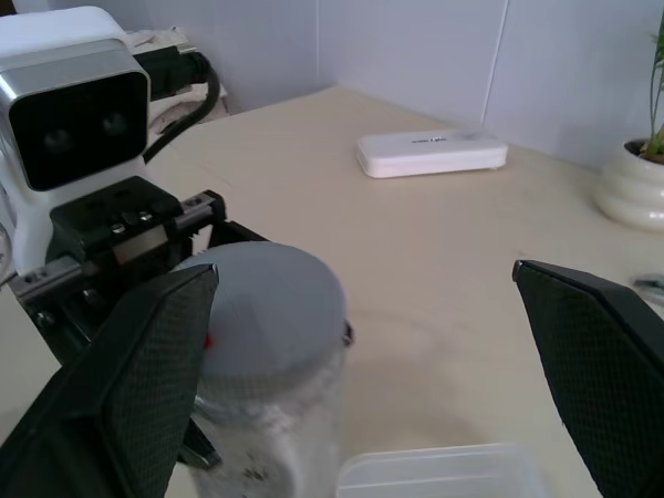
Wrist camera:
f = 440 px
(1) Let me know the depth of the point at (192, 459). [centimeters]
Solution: 12 centimeters
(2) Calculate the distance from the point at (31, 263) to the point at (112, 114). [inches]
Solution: 3 inches
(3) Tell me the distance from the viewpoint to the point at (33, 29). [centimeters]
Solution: 13 centimeters
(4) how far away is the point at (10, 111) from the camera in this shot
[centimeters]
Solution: 12 centimeters
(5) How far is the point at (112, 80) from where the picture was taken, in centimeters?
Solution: 13 centimeters
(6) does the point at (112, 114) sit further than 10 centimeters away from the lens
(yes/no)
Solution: yes
